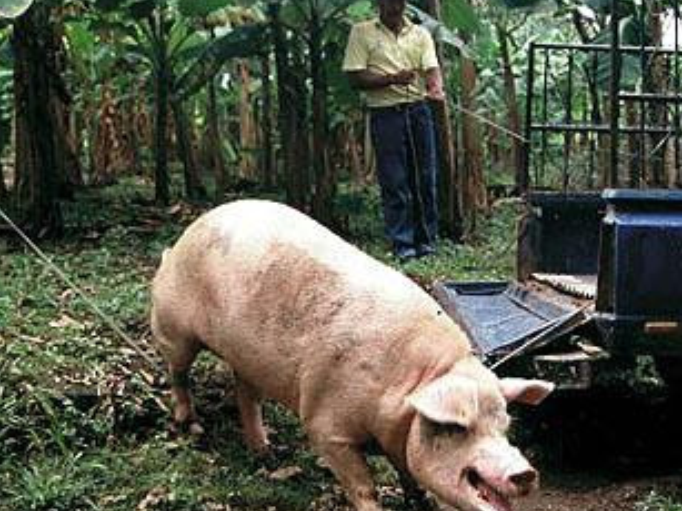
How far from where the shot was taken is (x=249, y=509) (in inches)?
192

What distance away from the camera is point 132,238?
9634 mm

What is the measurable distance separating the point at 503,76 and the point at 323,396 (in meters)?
9.19

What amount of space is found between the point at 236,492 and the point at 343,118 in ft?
29.4

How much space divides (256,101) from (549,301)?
9.71m

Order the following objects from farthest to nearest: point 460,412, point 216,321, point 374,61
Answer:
point 374,61 > point 216,321 > point 460,412

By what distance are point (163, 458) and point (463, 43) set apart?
5.83 meters

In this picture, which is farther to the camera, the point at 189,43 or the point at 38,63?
the point at 189,43

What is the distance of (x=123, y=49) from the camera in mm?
12184

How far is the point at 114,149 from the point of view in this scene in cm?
1513

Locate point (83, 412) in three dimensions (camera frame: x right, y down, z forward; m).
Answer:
(-1.32, 0.81, 5.57)

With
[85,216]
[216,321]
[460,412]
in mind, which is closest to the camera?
[460,412]

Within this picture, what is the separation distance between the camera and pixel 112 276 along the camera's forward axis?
26.2 ft

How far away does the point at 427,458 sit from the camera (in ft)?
14.1

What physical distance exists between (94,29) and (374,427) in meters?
8.31

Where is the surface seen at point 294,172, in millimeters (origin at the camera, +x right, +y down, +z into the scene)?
(-414, -748, 9728)

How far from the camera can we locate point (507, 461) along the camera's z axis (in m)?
4.09

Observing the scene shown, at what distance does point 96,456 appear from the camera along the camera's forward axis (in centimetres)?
525

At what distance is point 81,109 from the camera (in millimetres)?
14429

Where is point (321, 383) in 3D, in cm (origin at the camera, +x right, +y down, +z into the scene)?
(-9, 56, 467)

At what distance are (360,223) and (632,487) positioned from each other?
600cm

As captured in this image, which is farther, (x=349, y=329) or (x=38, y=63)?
(x=38, y=63)

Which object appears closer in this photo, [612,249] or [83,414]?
[612,249]
